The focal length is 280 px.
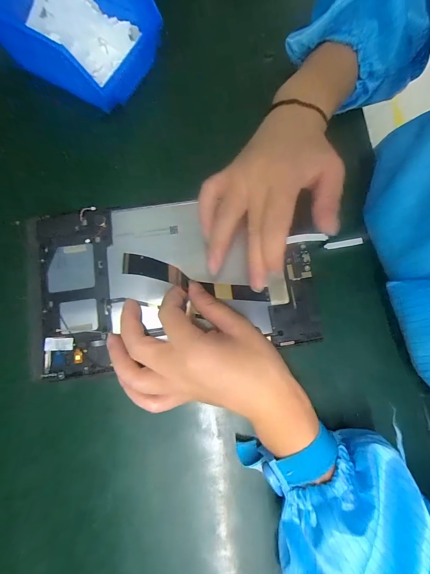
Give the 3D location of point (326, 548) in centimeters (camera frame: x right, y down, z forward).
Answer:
(6.6, 15.4, 16.6)

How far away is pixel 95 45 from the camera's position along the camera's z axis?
0.945 ft

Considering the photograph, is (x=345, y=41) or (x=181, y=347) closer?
(x=181, y=347)

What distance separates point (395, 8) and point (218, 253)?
0.770 feet

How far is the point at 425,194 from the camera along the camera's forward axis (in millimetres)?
206

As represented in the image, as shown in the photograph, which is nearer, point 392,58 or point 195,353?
point 195,353

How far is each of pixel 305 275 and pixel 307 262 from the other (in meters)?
0.012

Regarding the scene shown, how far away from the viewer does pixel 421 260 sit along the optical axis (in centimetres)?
21.1

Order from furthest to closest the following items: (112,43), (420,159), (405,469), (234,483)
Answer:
(112,43) > (234,483) > (420,159) > (405,469)

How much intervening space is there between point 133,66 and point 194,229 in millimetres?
176

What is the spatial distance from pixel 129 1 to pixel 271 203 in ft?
0.850

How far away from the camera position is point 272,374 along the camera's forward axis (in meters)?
0.202

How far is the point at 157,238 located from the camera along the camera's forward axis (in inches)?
10.42

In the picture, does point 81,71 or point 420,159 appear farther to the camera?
point 81,71

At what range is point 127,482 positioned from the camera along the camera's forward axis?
761 mm

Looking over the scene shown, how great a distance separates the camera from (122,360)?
0.215 metres

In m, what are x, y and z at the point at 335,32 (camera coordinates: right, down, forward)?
(0.104, -0.219, 0.243)

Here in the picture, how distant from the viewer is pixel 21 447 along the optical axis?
0.711 metres

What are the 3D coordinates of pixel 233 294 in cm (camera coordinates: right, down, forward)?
(1.7, 0.7, 25.5)

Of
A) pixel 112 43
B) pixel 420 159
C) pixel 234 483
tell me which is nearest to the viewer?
pixel 420 159

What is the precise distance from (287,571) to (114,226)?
0.293 meters

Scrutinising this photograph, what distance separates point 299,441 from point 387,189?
21.6 centimetres

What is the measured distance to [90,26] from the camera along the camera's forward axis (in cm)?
28.8
